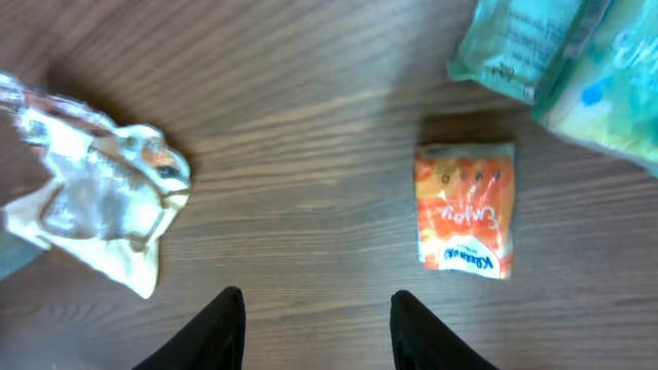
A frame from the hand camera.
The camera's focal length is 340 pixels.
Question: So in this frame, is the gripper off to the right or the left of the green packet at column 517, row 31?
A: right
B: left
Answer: B

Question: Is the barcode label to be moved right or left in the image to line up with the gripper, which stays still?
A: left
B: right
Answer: A

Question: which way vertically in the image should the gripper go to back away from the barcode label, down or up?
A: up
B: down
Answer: B

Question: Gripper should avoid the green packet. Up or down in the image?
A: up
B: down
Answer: B

